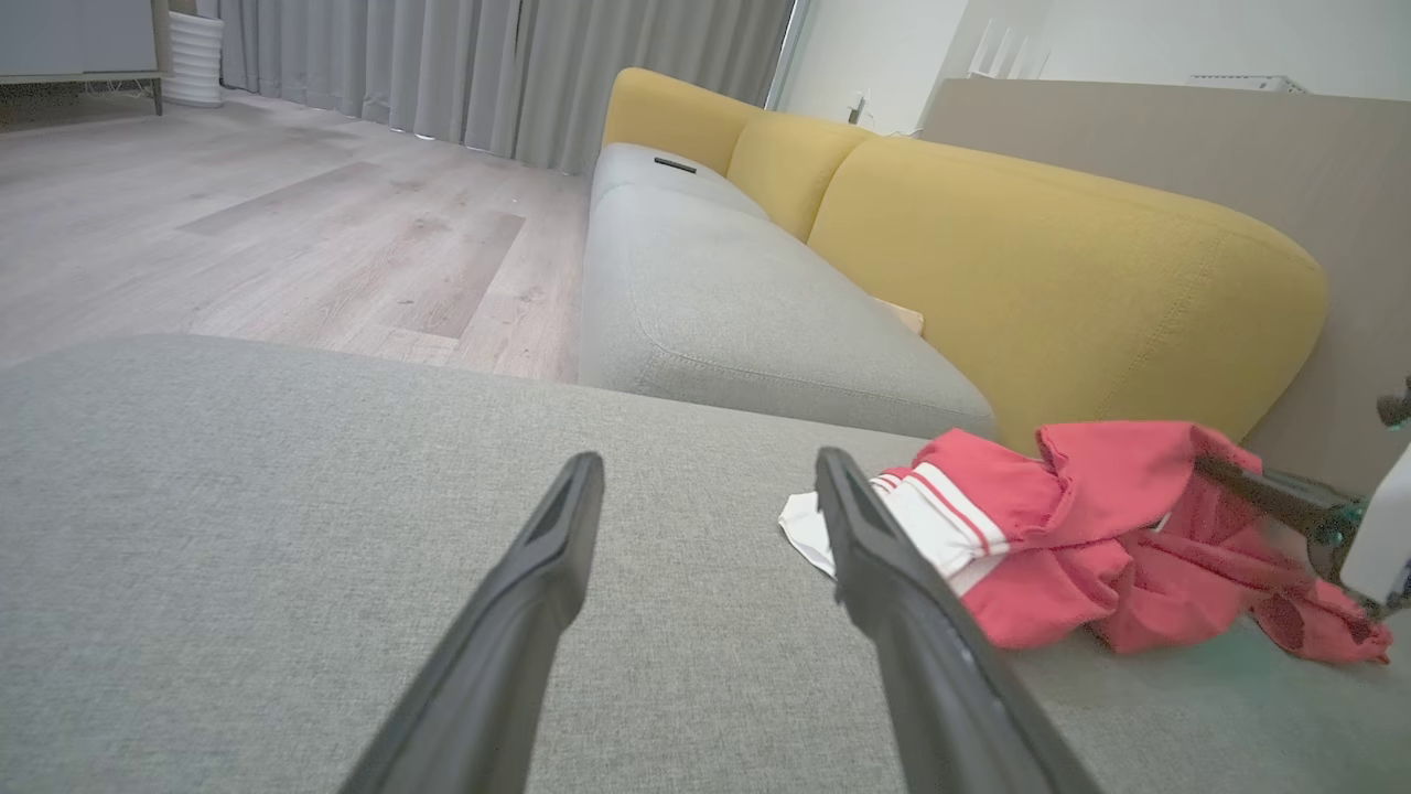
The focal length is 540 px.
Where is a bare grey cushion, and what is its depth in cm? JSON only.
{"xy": [728, 323], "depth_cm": 67.3}
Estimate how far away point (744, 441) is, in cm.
38.8
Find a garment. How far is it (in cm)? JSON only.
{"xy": [1089, 536], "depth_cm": 26.6}
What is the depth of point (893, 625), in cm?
7.3
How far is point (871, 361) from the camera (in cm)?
71.5
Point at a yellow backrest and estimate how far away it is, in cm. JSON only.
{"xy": [1119, 304], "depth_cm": 67.5}
